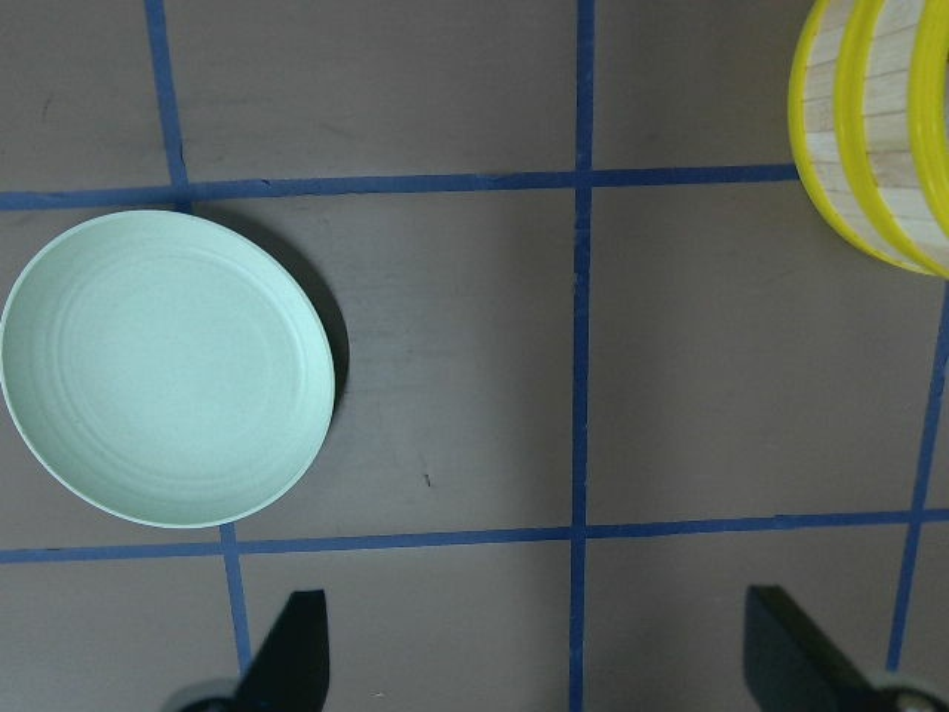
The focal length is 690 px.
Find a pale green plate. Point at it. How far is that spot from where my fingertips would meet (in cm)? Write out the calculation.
Where the fingertips would meet: pixel (531, 604), depth: about 16.0 cm
Pale green plate: pixel (166, 362), depth: about 43.0 cm
Forward = object depth - fingertip depth = 43.0 - 16.0 = 27.0 cm
Right of the fingertips: about -20.9 cm
Down from the fingertips: about -5.4 cm
Straight-line distance = sqrt(forward^2 + right^2 + down^2) = sqrt(27.0^2 + (-20.9)^2 + (-5.4)^2) = 34.6 cm
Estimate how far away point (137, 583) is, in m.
0.476
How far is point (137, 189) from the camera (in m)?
0.407
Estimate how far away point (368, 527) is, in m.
0.470
